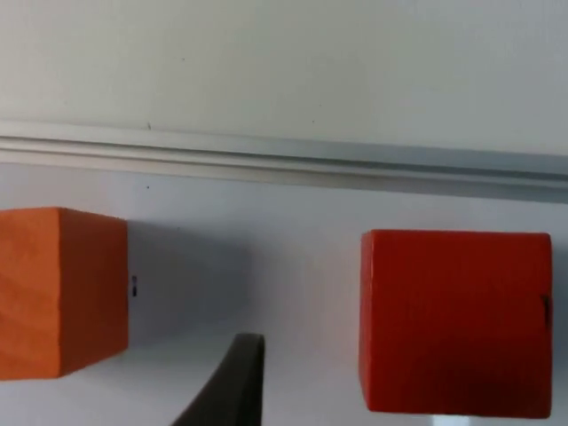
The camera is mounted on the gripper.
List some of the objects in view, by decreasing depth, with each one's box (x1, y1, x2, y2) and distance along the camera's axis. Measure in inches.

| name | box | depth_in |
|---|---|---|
| orange cube | [0, 208, 128, 380] | 6.4 |
| red cube | [359, 230, 552, 418] | 5.7 |

